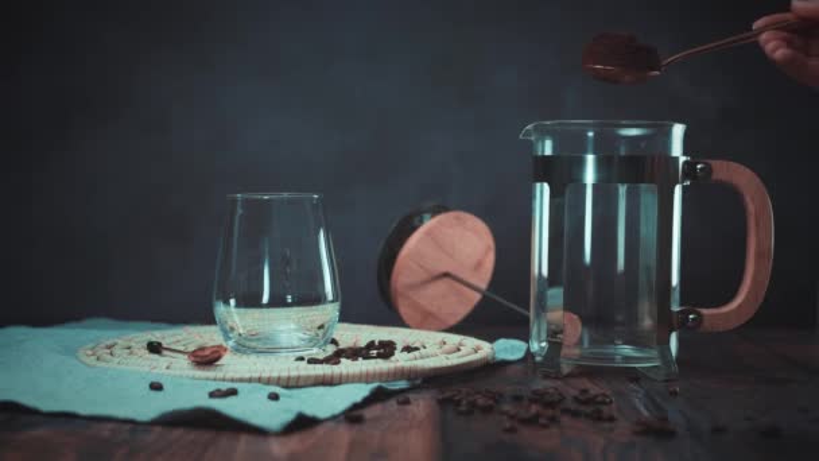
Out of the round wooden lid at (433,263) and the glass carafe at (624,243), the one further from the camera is the round wooden lid.
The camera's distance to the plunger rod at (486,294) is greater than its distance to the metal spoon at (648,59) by 162 millimetres.
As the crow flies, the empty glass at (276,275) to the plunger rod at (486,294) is 254 millimetres.
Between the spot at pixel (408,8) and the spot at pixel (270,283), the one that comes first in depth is the spot at pixel (270,283).
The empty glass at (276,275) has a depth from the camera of 899 millimetres.
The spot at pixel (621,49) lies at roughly 936 millimetres from the camera.
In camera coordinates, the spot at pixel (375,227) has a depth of 1238 millimetres.
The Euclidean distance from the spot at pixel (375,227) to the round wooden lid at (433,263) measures 167 millimetres.
